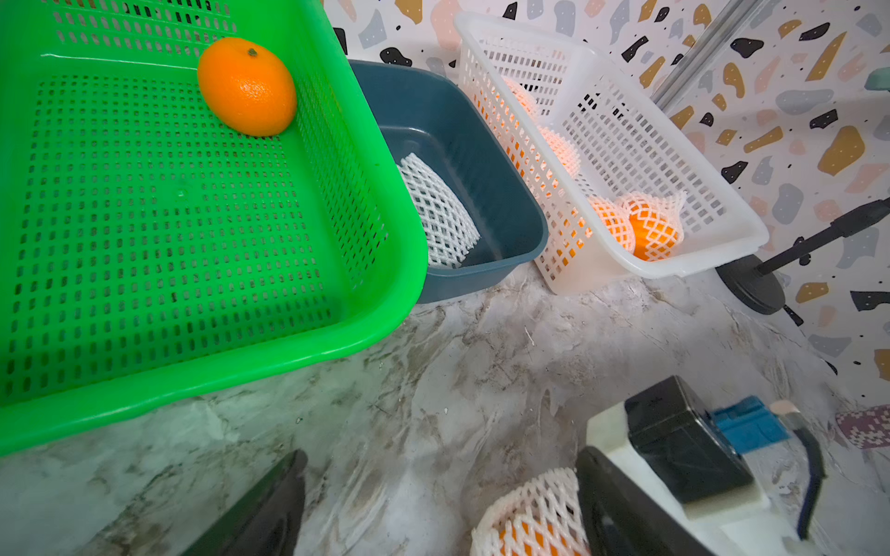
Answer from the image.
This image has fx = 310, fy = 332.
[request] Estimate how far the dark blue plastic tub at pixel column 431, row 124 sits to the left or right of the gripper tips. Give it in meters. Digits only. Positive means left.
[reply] 0.010
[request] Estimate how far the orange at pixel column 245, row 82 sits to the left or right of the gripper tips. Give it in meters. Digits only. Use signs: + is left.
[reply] 0.159
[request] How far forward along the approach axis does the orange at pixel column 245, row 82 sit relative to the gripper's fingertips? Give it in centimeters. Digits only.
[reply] 23.8
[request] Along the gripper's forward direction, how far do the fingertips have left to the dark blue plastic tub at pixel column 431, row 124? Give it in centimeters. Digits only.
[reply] 35.1
